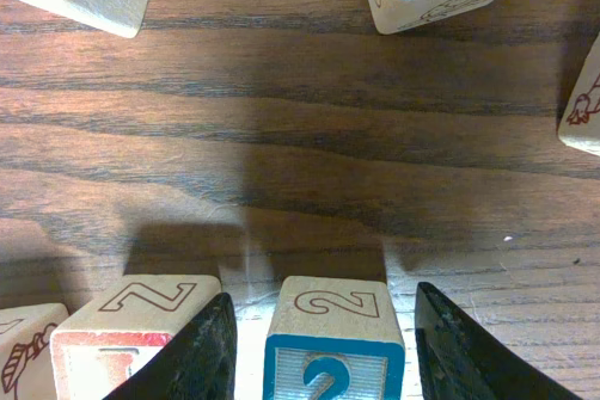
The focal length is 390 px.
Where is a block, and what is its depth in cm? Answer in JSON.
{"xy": [334, 342], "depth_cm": 7.8}
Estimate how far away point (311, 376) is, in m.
0.08
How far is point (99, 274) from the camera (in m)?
0.11
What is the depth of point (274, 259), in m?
0.11
